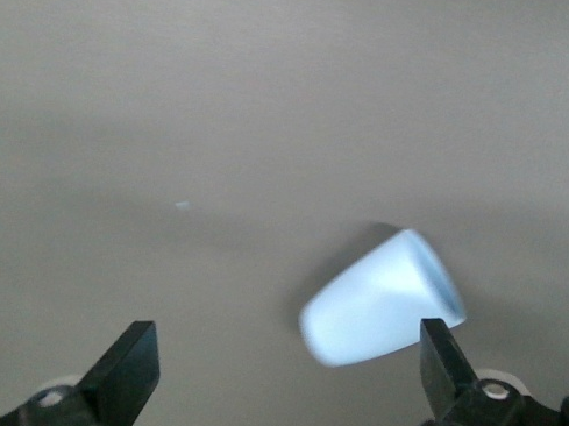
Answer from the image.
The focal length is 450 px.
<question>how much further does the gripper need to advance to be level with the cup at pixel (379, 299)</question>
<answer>20.0 cm</answer>
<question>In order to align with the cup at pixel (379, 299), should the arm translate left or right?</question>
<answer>Right</answer>
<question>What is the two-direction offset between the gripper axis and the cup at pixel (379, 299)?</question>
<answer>Right 6.0 cm and down 5.4 cm</answer>
